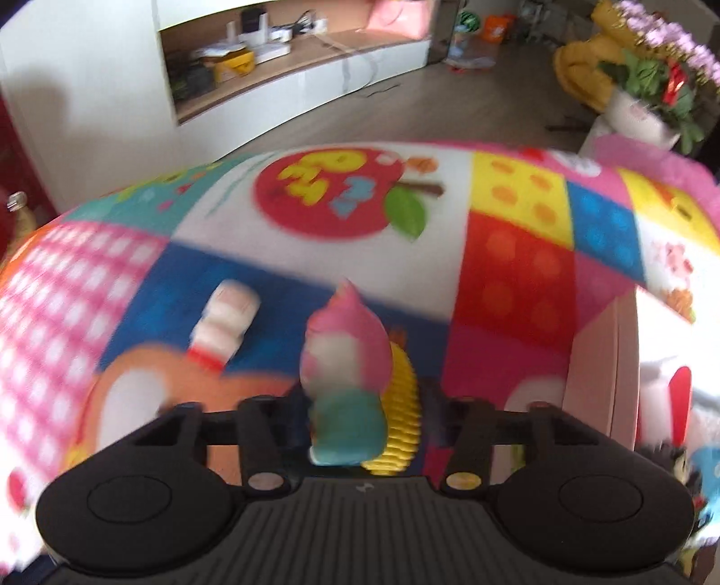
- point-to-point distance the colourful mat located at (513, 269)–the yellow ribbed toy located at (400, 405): 14.5cm
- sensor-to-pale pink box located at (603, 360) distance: 14.4cm
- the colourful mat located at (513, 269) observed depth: 21.2cm
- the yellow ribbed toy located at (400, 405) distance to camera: 11.3cm
